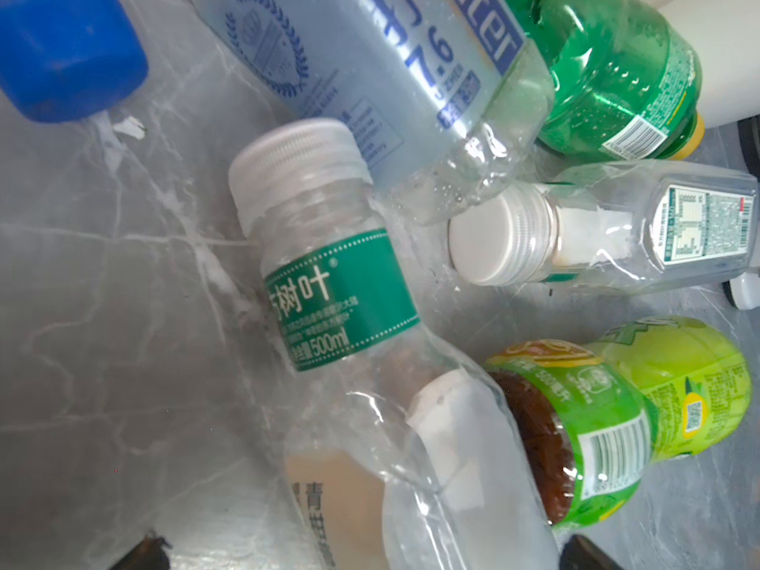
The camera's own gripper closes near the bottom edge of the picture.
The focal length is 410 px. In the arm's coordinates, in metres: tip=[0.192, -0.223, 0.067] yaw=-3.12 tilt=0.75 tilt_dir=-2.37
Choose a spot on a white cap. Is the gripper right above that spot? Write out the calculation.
White cap: pixel (301, 157)
Spot straight below the gripper: (270, 491)
Offset right in the image: about -0.006 m (as if seen from straight overhead; perspective puts the point's pixel right of the landing spot)
Offset up in the image: about 0.093 m
Image right, in the arm's axes = (cos(yaw), sin(yaw)) = (cos(-3.12), sin(-3.12)) = (-1.000, -0.022)
Image up, in the arm's axes = (-sin(yaw), cos(yaw)) = (0.022, -1.000)
Move = offset right * image right + offset up * image up = -0.006 * (-1.000, -0.022) + 0.093 * (0.022, -1.000) = (0.008, -0.093) m
New position = tip + move = (0.192, -0.223) + (0.008, -0.093) = (0.200, -0.316) m
Length of the move = sqrt(0.008^2 + (-0.093)^2) = 0.093 m
Lined up (within 0.02 m)? 0.093 >= 0.02, so no
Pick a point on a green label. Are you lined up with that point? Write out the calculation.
Green label: pixel (341, 301)
Spot straight below the gripper: (270, 491)
Offset right in the image: about 0.002 m
Offset up in the image: about 0.058 m
Image right, in the arm's axes = (cos(yaw), sin(yaw)) = (cos(-3.12), sin(-3.12)) = (-1.000, -0.022)
Image up, in the arm's axes = (-sin(yaw), cos(yaw)) = (0.022, -1.000)
Move = offset right * image right + offset up * image up = 0.002 * (-1.000, -0.022) + 0.058 * (0.022, -1.000) = (-0.001, -0.058) m
New position = tip + move = (0.192, -0.223) + (-0.001, -0.058) = (0.191, -0.281) m
Length of the move = sqrt((-0.001)^2 + (-0.058)^2) = 0.058 m
Lined up (within 0.02 m)? 0.058 >= 0.02, so no
